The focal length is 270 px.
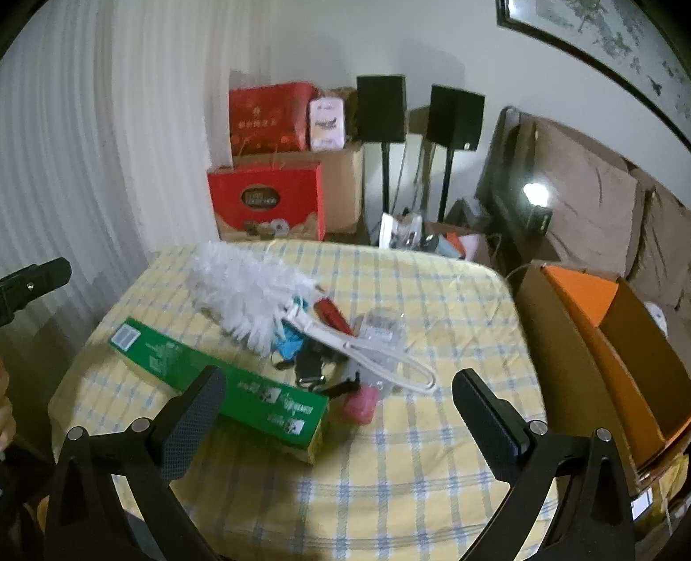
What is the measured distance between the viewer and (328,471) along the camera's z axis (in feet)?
0.574

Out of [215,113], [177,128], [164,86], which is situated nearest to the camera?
[164,86]

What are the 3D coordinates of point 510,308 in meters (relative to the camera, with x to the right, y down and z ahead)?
(0.228, 0.036, 0.324)

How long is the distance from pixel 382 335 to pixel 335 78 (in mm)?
1055

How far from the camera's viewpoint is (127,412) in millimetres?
189

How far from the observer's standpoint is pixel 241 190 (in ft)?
2.221

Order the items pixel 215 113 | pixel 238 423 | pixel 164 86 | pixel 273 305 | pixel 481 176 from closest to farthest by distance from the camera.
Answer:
pixel 238 423 → pixel 273 305 → pixel 164 86 → pixel 215 113 → pixel 481 176

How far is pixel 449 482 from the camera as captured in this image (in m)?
0.161

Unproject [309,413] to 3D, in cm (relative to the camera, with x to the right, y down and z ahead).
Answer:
(-2.3, 8.8, 16.5)

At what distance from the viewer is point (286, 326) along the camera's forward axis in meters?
0.254

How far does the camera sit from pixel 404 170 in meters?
1.054

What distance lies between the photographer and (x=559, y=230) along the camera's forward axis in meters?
0.656

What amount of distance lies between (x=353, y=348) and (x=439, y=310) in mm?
146

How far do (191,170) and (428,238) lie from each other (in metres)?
0.635

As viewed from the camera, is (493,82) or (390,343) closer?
(390,343)

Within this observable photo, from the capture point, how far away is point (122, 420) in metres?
0.179

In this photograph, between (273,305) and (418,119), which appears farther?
(418,119)

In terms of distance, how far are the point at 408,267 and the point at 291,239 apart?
0.450 m

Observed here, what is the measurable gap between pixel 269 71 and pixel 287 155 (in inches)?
21.48

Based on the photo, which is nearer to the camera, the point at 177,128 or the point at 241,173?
the point at 177,128

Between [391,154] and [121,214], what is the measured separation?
97.2 cm

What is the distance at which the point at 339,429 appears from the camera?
206mm

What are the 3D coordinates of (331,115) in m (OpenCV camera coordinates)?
(-0.038, -0.468, 0.671)
